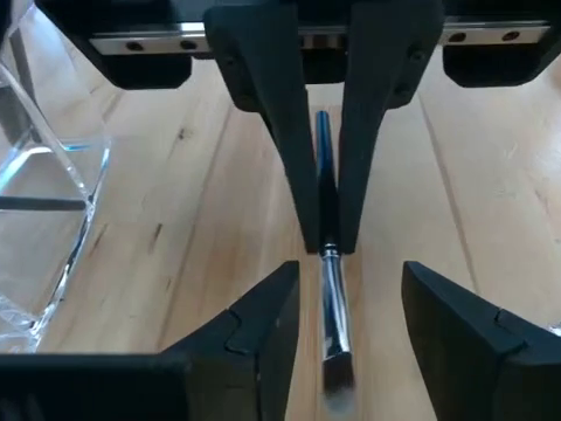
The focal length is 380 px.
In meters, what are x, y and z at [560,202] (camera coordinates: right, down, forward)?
(0.132, -0.004, 0.165)

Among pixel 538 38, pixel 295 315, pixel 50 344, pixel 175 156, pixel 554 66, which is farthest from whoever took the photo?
pixel 554 66

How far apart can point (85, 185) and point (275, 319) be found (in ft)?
0.568

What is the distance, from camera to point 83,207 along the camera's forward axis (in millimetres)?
196

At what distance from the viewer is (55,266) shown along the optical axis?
0.173 m

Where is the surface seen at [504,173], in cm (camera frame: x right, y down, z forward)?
(11.4, -1.9, 18.1)

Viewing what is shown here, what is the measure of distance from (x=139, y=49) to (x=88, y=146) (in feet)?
0.391

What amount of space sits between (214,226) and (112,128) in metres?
0.112

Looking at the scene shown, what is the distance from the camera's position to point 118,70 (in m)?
0.152

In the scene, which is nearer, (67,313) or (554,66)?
(67,313)

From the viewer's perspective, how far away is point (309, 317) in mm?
142

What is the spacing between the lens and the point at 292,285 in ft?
0.291

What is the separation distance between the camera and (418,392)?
0.390 feet

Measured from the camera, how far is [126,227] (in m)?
0.184

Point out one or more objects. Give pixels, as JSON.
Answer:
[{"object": "clear container", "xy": [13, 239]}]

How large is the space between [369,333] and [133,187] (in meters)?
0.139

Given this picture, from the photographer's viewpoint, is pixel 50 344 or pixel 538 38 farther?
pixel 50 344

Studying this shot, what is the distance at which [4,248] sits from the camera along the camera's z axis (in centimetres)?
18.3
